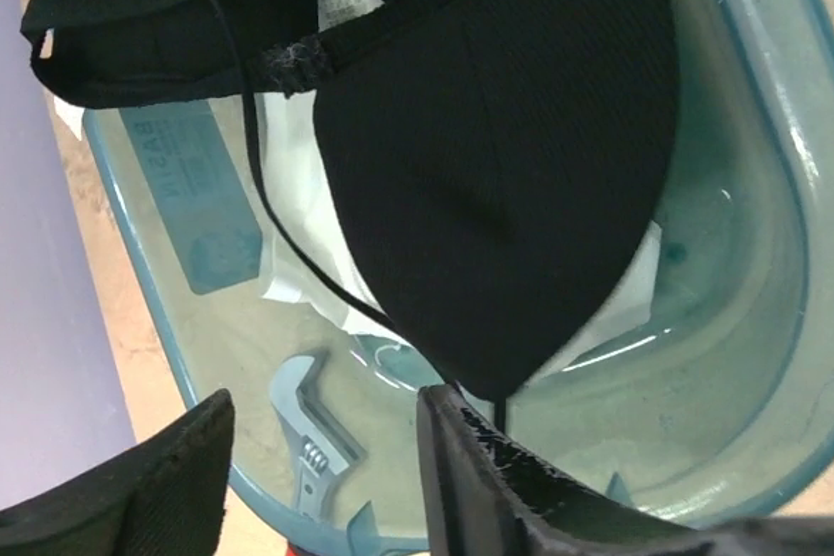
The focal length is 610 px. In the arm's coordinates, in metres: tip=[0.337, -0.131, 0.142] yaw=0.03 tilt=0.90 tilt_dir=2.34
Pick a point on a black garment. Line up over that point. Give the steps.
Black garment: at (493, 114)
Going straight down, the gripper lands at: (453, 348)
Offset right in the picture: about 0.000 m
Offset up in the picture: about 0.071 m
Picture right, in the arm's axes = (cos(yaw), sin(yaw)) = (cos(0.03), sin(0.03)) = (1.000, 0.030)
Picture up, in the arm's axes = (-sin(yaw), cos(yaw)) = (-0.030, 1.000)
Move = offset right * picture right + offset up * picture up = 0.000 * (1.000, 0.030) + 0.071 * (-0.030, 1.000) = (-0.002, 0.071) m
Goal = tip + move = (0.337, -0.131) + (-0.002, 0.071) = (0.335, -0.060) m
Length of the move = sqrt((-0.002)^2 + 0.071^2) = 0.071 m
Lined up before moving (within 0.02 m)? 0.071 >= 0.02, so no
